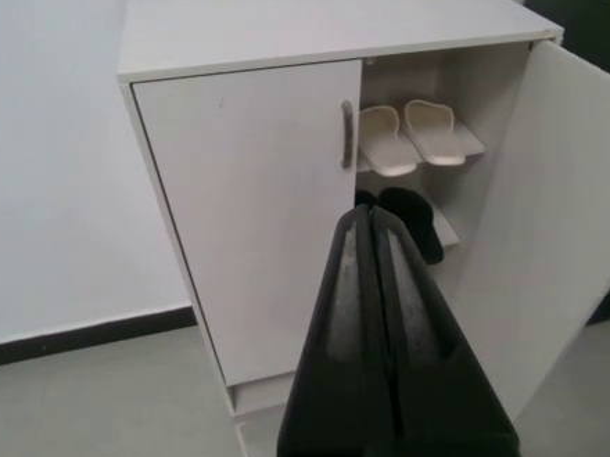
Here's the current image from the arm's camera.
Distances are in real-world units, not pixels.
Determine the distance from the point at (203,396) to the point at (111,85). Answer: 0.711 m
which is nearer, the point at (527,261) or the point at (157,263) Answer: The point at (527,261)
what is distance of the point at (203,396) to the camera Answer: 1.075 m
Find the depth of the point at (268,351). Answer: 0.870 m
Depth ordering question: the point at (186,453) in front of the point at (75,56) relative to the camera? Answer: No
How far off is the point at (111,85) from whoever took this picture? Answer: 0.756 m
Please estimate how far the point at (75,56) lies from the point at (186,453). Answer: 0.814 m
